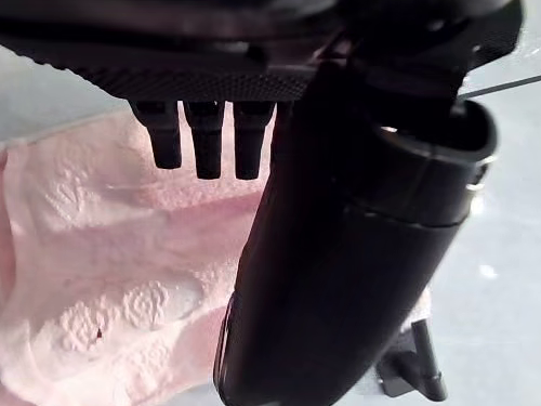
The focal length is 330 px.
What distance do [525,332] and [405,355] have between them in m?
0.133

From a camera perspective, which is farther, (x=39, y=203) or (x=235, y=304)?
(x=39, y=203)

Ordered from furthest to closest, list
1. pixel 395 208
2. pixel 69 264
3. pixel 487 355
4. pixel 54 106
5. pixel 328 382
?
pixel 487 355 > pixel 54 106 > pixel 69 264 > pixel 328 382 > pixel 395 208

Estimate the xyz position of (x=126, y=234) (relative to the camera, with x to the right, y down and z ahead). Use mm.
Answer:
(-100, 22, 224)

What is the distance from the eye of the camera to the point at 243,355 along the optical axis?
0.067 meters

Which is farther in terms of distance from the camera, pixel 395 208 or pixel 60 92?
pixel 60 92

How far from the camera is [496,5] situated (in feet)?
0.156

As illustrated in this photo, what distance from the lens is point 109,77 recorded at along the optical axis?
6.4cm

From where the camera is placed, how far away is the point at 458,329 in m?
0.332

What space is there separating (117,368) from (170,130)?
16.9cm

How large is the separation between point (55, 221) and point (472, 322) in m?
0.382

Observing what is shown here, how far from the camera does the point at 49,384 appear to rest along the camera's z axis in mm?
204

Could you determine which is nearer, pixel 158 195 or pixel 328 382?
pixel 328 382

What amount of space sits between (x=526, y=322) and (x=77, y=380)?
0.409m

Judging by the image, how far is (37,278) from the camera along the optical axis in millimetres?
224

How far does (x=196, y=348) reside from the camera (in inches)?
8.90

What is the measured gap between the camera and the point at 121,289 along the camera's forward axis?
8.44 inches

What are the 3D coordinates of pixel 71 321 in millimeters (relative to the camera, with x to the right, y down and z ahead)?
(-125, 75, 204)

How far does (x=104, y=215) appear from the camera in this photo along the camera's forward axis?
0.734 ft

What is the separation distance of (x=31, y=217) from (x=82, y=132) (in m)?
0.073

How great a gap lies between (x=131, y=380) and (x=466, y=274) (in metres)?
0.313

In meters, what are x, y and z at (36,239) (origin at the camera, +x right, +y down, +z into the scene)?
(-0.170, 0.027, 0.232)

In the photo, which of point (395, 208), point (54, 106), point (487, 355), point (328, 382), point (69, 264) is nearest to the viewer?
point (395, 208)
